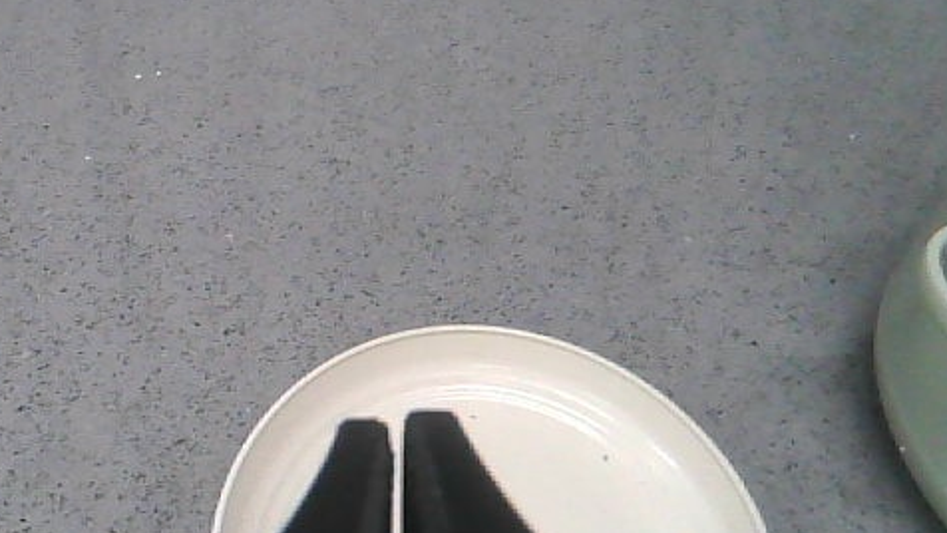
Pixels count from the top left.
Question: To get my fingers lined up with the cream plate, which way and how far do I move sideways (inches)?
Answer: right 3.5

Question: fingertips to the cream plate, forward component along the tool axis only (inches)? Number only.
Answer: 8.7

